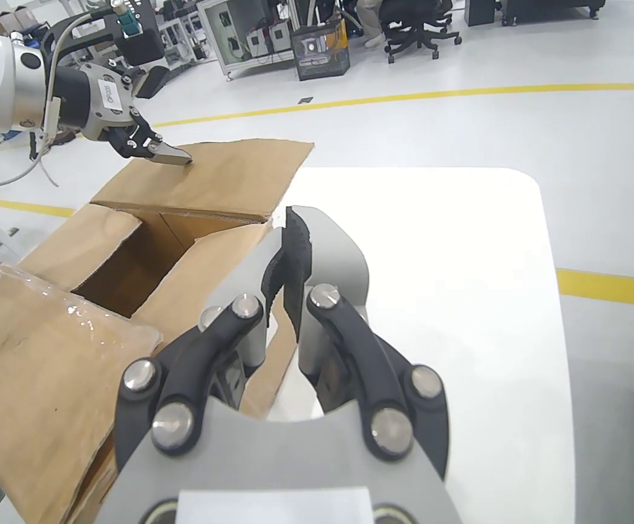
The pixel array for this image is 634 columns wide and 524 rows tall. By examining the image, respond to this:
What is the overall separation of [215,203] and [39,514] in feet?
0.788

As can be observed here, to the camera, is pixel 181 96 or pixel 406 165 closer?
pixel 406 165

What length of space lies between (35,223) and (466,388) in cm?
304.1

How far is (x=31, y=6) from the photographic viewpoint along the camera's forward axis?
367.8cm

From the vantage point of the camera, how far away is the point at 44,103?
209 mm

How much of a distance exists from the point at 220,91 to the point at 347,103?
1.857 meters

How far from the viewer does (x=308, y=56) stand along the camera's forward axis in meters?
2.602

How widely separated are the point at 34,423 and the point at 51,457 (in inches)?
1.37

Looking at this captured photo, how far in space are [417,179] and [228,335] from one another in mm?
478

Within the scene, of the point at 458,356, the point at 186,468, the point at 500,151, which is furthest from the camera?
the point at 500,151

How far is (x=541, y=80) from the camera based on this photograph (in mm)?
1823

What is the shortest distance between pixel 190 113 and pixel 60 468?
11.418 feet

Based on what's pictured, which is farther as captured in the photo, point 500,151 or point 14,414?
point 500,151

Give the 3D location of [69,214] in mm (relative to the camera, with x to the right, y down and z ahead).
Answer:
(-1943, -358, 2041)

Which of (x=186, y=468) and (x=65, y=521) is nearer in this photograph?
(x=186, y=468)

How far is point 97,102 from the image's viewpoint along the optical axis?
9.94 inches

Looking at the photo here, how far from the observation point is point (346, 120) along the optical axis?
2023 mm

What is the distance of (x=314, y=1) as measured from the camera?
8.063 feet

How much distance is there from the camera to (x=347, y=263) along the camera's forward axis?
9.9cm

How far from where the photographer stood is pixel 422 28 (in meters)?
2.481

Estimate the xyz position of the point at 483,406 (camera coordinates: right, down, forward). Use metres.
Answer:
(0.147, 0.127, 0.275)

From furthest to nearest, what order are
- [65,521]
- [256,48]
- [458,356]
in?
[256,48] → [458,356] → [65,521]

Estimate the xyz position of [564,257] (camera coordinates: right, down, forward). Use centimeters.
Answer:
(84.9, -1.4, 102.0)
